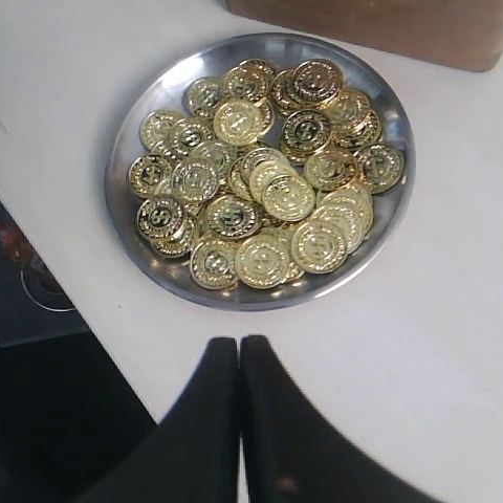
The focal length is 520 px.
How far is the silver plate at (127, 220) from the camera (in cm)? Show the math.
Physical size ~ 20.3 cm
Edges: (178, 294), (341, 49)
Size in pixels = sqrt((341 - 178)**2 + (294 - 49)**2) = 294 px
Distance = focal length * physical size / size in pixels = 520 * 20.3 / 294 = 35.9 cm
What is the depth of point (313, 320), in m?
0.31
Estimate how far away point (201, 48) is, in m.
0.38
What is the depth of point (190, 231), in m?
0.34
